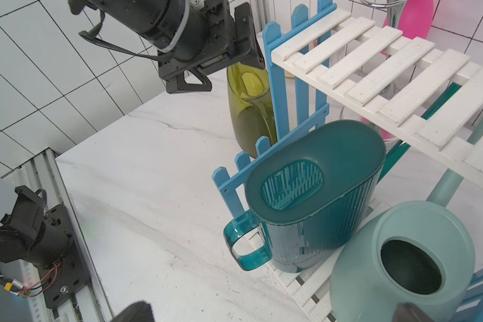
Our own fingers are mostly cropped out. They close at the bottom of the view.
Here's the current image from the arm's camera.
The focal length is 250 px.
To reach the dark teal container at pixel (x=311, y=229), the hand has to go right.
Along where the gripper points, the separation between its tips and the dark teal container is 15.4cm.
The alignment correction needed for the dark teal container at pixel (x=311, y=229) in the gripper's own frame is 3.7cm right and 8.4cm down.
